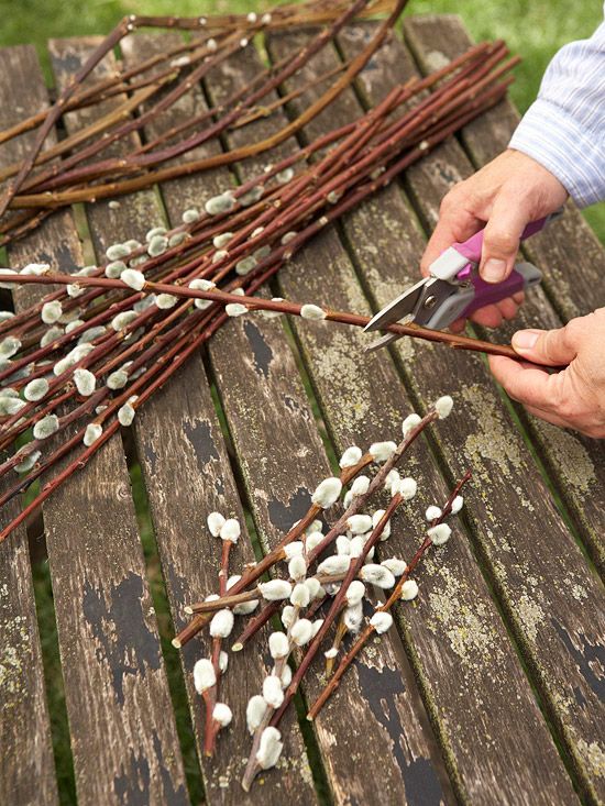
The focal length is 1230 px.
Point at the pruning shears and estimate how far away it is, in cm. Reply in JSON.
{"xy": [454, 288], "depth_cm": 99.8}
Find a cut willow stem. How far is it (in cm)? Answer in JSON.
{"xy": [382, 608], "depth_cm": 90.5}
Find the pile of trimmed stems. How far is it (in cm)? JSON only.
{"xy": [315, 587], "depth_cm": 89.4}
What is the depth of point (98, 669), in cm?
89.4
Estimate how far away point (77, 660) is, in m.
0.90
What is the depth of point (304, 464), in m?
0.99
